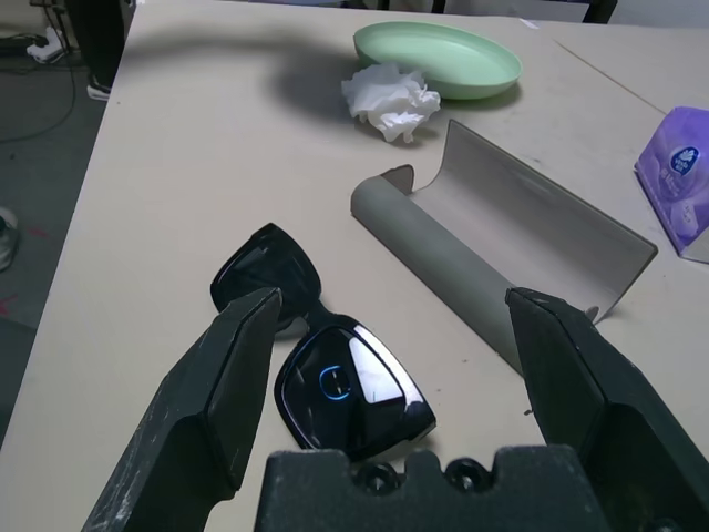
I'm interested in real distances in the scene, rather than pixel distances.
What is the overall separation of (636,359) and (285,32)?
19.44 inches

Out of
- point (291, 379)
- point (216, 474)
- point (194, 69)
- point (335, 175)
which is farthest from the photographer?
point (194, 69)

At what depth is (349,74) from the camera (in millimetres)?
456

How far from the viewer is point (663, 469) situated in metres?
0.066

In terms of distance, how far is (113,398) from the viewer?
0.178 meters

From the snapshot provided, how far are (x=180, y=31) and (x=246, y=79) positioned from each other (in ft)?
0.439

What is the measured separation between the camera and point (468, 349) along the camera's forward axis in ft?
0.728

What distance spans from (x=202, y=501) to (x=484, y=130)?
40.2 centimetres

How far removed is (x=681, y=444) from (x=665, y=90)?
2.153ft

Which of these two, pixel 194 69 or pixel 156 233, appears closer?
pixel 156 233

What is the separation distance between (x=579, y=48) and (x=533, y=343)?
2.312 ft

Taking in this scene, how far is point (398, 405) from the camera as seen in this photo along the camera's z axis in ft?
0.582

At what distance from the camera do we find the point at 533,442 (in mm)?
191

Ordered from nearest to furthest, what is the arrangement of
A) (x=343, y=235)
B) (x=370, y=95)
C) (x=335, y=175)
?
(x=343, y=235) → (x=335, y=175) → (x=370, y=95)

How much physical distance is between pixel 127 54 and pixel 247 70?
4.48 inches

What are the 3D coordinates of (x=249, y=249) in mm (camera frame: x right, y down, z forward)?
(-52, -7, 228)

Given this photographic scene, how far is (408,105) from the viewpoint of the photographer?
1.172 feet

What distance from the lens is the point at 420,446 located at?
18.2 cm

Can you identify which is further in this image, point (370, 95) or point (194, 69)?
point (194, 69)

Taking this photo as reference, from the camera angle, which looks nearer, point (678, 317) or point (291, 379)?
point (291, 379)

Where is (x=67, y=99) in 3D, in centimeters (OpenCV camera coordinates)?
(-122.7, -71.5, 187.7)

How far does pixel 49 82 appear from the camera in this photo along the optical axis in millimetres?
1959

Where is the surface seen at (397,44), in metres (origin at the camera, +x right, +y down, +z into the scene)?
(0.058, -0.265, 0.525)
